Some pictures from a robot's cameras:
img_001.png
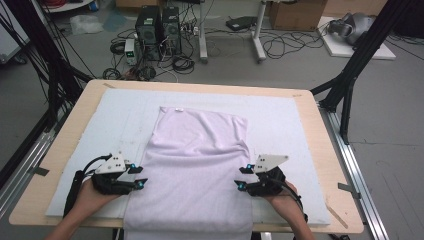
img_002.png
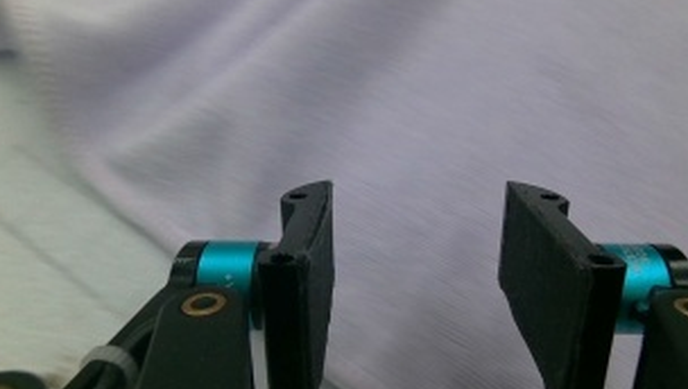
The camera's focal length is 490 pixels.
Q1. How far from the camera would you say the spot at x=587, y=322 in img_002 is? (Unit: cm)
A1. about 6.9 centimeters

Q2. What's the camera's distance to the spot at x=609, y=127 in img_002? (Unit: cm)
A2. about 15.5 centimeters

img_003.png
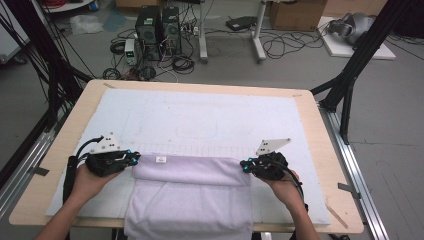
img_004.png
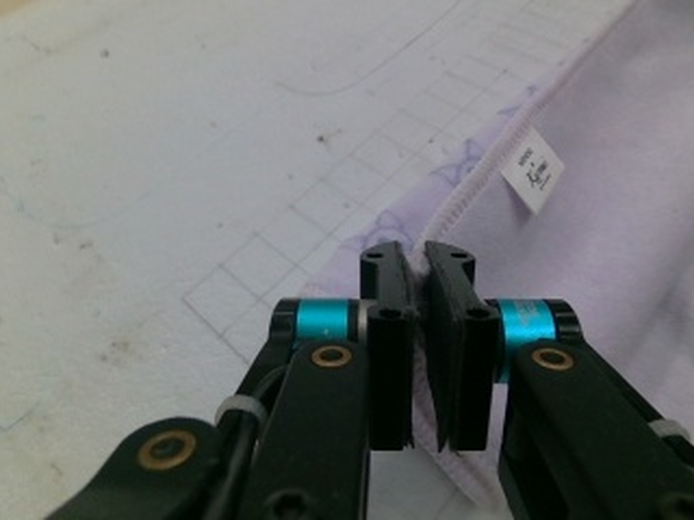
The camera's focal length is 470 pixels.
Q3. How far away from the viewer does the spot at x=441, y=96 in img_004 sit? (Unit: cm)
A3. about 24.0 centimeters

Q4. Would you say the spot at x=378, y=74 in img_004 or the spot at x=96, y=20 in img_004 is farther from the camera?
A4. the spot at x=96, y=20 in img_004

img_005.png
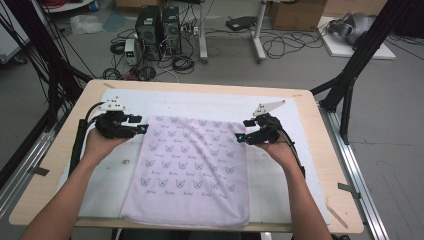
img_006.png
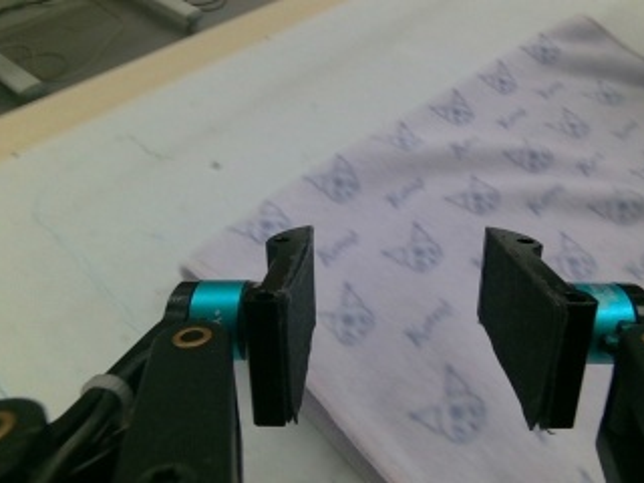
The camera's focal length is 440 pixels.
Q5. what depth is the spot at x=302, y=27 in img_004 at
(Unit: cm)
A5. about 28.4 centimeters

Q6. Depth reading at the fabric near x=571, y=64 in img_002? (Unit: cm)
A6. about 17.0 centimeters

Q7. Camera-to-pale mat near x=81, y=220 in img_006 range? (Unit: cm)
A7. about 25.0 centimeters

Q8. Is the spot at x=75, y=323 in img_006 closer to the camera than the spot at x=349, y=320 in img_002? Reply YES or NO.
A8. NO

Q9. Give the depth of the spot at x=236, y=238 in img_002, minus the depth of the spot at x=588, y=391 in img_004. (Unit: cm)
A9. 7.6 centimeters

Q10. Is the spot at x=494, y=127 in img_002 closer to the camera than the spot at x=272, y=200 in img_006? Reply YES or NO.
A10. YES

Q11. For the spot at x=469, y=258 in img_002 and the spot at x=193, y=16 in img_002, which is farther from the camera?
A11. the spot at x=193, y=16 in img_002

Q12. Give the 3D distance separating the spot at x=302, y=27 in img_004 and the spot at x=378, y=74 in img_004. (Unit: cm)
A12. about 6.7 centimeters

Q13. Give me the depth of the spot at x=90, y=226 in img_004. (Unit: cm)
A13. about 20.9 centimeters

